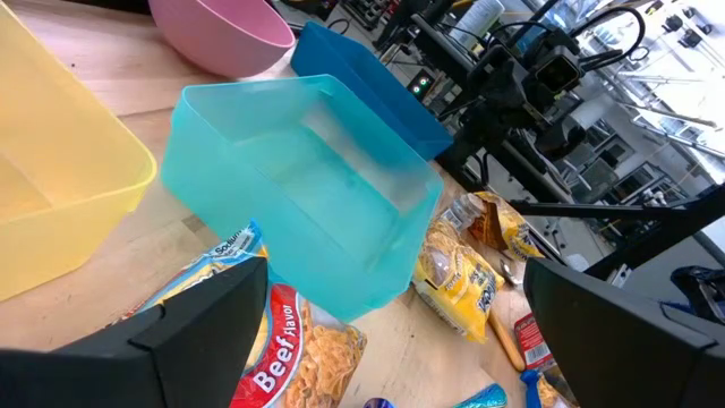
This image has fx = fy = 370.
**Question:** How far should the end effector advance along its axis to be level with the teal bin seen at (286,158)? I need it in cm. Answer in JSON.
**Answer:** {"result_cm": 27.2}

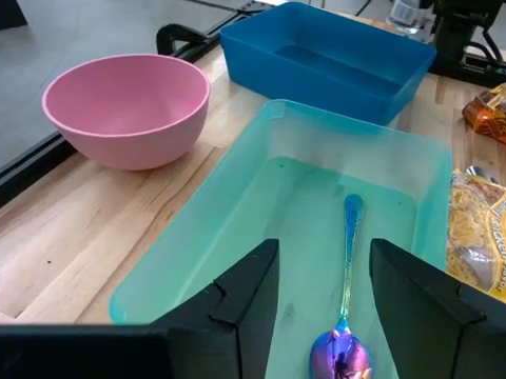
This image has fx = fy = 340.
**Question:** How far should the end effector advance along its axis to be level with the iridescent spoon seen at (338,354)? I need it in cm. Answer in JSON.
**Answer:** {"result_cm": 7.8}

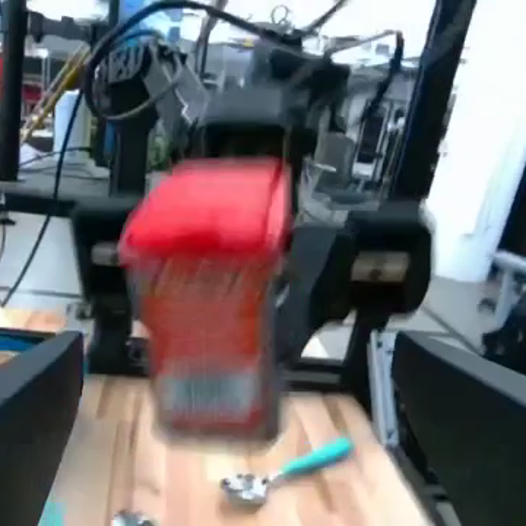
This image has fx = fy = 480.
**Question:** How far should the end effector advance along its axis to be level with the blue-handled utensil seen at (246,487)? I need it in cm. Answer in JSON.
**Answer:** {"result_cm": 28.3}

